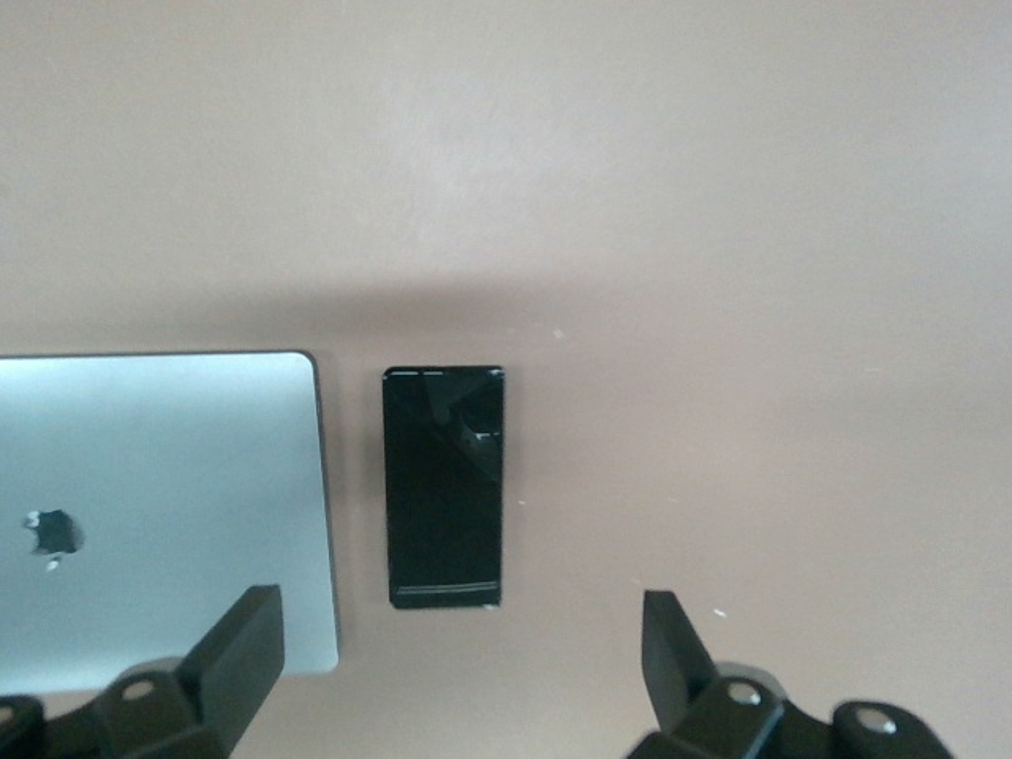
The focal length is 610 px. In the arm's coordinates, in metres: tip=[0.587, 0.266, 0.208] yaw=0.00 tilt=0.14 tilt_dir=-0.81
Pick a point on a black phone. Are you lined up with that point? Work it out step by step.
Black phone: at (440, 410)
Where the gripper would land: (455, 409)
Gap right in the picture: about -0.009 m
Gap up in the picture: about -0.001 m
Picture right, in the arm's axes = (cos(yaw), sin(yaw)) = (cos(0.00), sin(0.00)) = (1.000, 0.000)
Picture up, in the arm's axes = (-sin(yaw), cos(yaw)) = (0.000, 1.000)
Move = gap right * picture right + gap up * picture up = -0.009 * (1.000, 0.000) + (-0.001) * (0.000, 1.000) = (-0.009, -0.001) m
Goal = tip + move = (0.587, 0.266) + (-0.009, -0.001) = (0.578, 0.265) m
Distance to move = sqrt((-0.009)^2 + (-0.001)^2) = 0.009 m
Lined up (within 0.02 m)? 0.009 < 0.02, so yes
